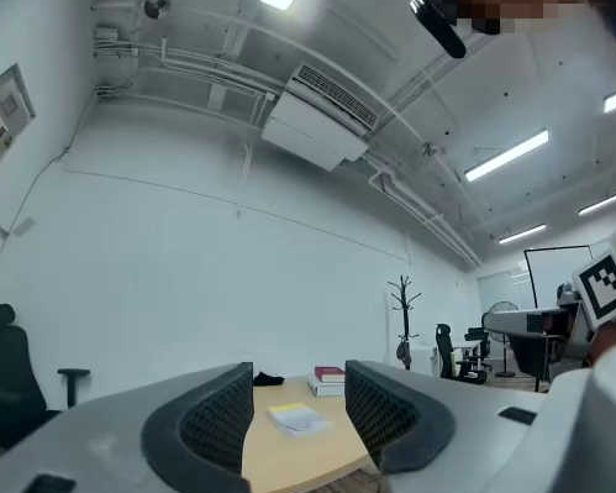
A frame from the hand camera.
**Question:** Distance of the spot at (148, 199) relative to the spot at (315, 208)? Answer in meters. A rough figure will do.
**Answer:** 1.51 meters

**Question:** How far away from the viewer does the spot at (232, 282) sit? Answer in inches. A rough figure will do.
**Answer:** 49 inches

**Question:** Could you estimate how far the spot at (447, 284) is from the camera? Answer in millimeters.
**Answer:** 3463 millimeters

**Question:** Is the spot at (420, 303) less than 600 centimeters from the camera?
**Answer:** Yes

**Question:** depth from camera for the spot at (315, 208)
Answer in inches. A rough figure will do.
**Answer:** 78 inches

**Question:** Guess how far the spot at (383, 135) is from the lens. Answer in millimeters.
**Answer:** 2347 millimeters

